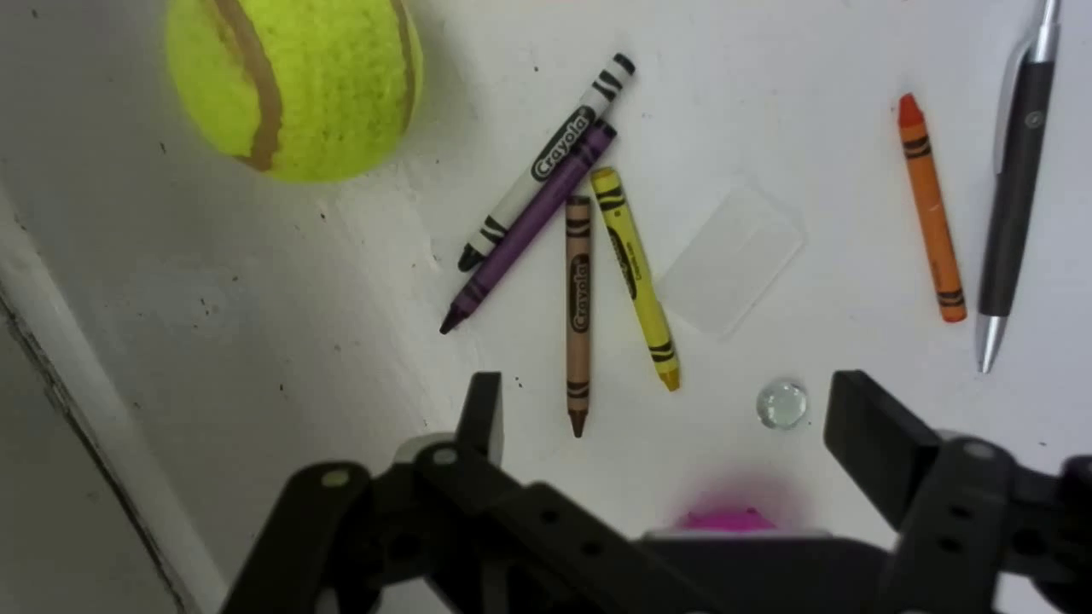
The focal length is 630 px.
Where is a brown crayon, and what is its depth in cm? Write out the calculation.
Location: (579, 315)
Endpoints: (578, 194), (579, 437)
Size in pixels = √((579 - 578)² + (437 - 194)²) = 243 px
True size ≈ 9.0 cm
Distance = focal length · true size / size in pixels = 630 · 9.0 / 243 = 23.3 cm
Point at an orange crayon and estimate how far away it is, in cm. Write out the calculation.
Location: (932, 209)
Endpoints: (905, 93), (955, 322)
Size in pixels = √((955 - 905)² + (322 - 93)²) = 234 px
True size ≈ 8.7 cm
Distance = focal length · true size / size in pixels = 630 · 8.7 / 234 = 23.4 cm
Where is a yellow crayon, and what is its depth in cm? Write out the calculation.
Location: (638, 278)
Endpoints: (601, 168), (675, 390)
Size in pixels = √((675 - 601)² + (390 - 168)²) = 234 px
True size ≈ 8.6 cm
Distance = focal length · true size / size in pixels = 630 · 8.6 / 234 = 23.2 cm
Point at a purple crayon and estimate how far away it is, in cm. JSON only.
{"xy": [528, 229], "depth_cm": 21.0}
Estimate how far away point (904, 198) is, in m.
0.224
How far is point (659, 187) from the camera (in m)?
0.215
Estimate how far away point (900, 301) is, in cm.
23.5
